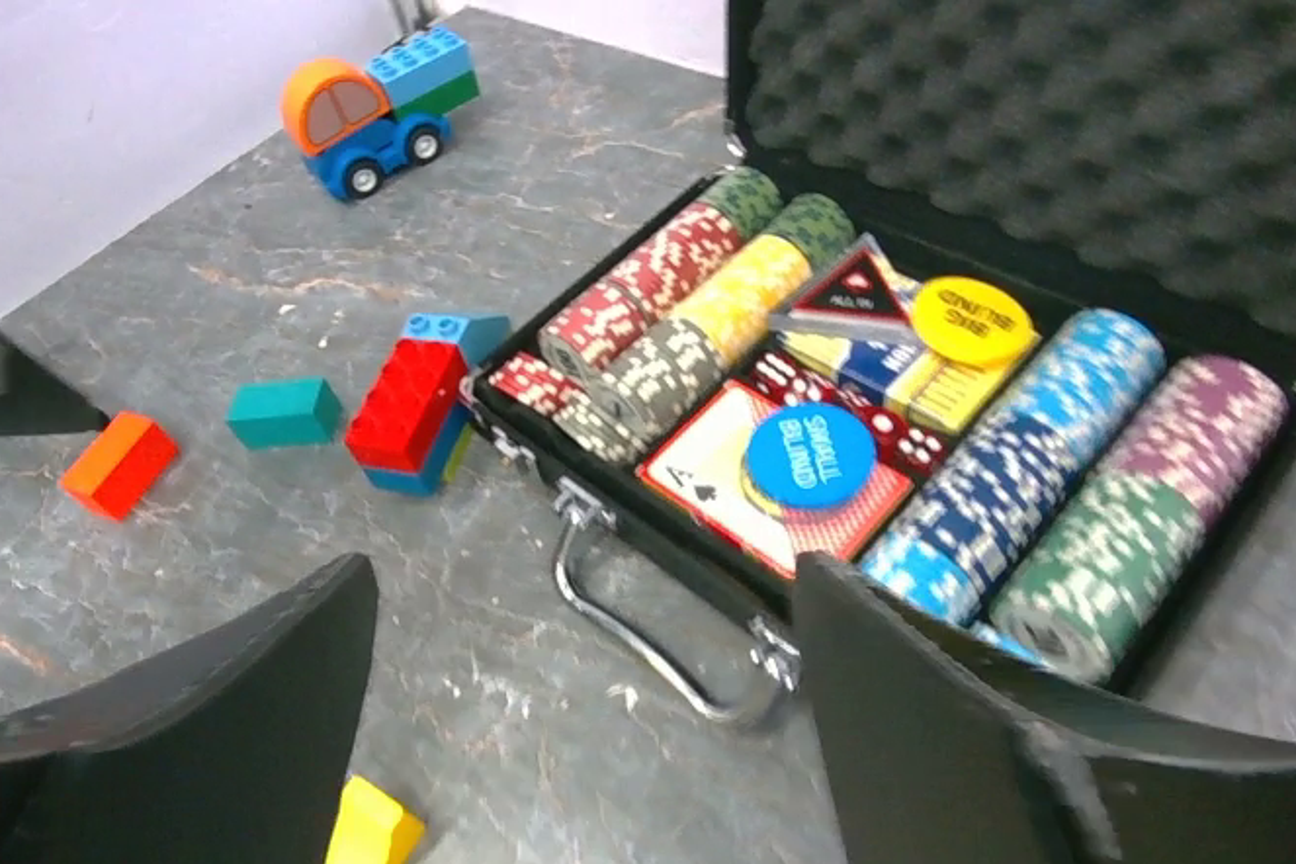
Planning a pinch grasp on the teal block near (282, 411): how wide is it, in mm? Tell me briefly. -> About 33 millimeters, judging by the image.
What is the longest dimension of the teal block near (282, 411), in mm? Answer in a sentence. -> That's around 57 millimeters.
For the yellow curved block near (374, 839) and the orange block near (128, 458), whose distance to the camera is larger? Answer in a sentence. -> The orange block is more distant.
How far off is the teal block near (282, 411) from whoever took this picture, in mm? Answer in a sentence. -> It's roughly 430 millimeters from the lens.
